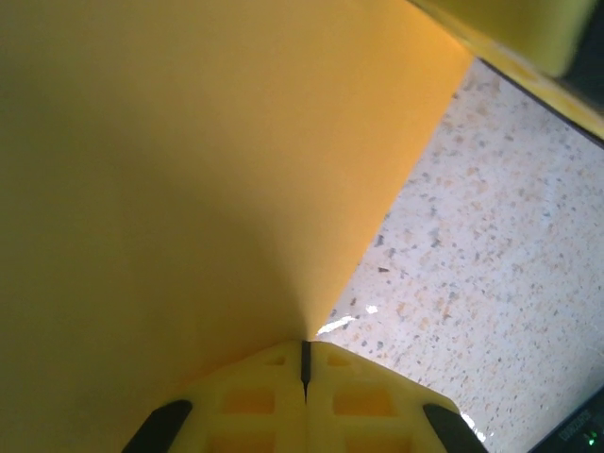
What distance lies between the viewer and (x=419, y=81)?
3.21 inches

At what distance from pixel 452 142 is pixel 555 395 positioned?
0.856 feet

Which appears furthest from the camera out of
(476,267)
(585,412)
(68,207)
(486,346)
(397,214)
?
(585,412)

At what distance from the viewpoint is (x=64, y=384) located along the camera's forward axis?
0.212 feet

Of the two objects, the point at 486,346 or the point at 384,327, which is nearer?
the point at 384,327

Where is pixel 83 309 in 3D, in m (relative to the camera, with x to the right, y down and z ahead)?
(-0.037, 0.014, 0.062)

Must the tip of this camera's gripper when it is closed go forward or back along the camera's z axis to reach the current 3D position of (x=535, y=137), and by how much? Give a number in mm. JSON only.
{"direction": "forward", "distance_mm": 25}

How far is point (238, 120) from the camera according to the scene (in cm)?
6.4

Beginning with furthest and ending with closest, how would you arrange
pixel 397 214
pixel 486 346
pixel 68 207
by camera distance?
1. pixel 486 346
2. pixel 397 214
3. pixel 68 207

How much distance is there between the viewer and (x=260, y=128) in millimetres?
66

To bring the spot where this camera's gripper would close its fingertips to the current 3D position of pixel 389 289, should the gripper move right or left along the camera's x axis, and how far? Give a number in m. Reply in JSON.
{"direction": "right", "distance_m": 0.024}

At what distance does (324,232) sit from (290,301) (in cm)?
1.8

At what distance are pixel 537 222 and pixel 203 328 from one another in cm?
13.2

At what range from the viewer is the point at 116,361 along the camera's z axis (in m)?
0.069

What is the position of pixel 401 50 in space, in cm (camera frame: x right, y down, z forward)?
(2.1, -3.6, 7.6)

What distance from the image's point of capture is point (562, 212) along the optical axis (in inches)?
5.94

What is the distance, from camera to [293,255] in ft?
0.268

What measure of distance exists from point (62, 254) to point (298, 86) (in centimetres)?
4.8

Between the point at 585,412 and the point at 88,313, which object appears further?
the point at 585,412

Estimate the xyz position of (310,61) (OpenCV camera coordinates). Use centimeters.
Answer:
(0.2, -3.0, 6.6)

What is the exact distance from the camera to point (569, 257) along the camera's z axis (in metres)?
0.173

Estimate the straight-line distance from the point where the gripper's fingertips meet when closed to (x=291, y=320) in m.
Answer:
0.012

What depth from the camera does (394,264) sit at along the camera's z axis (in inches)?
4.08

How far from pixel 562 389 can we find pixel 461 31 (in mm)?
303

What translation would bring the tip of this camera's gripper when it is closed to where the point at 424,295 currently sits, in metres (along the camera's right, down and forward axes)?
(0.038, -0.012, 0.025)

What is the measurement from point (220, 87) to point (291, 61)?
14 millimetres

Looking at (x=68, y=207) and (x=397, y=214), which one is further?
(x=397, y=214)
